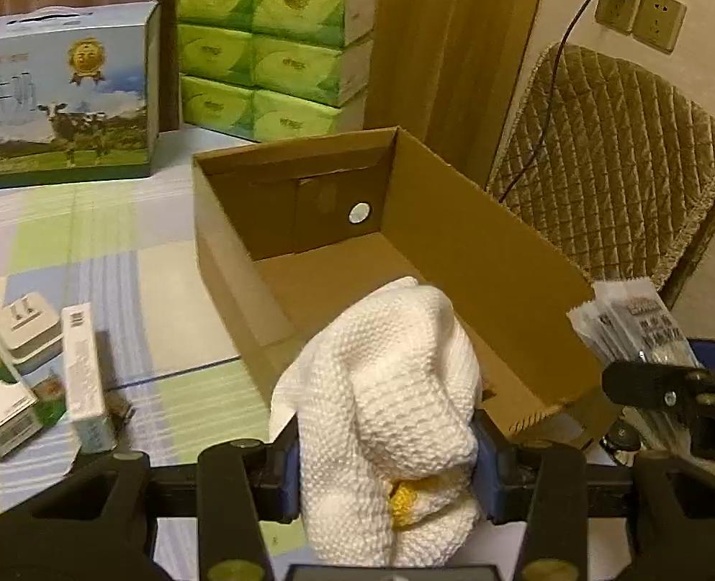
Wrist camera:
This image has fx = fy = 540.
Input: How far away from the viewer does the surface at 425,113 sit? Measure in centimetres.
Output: 92.1cm from the camera.
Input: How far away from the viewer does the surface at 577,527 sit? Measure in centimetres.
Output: 6.9cm from the camera.
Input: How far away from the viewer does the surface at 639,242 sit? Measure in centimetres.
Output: 73.3cm from the camera.
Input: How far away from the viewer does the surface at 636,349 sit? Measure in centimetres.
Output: 20.0cm from the camera.
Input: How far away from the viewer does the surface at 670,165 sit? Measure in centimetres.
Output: 66.6cm from the camera.
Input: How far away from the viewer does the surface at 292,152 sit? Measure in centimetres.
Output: 46.2cm from the camera.
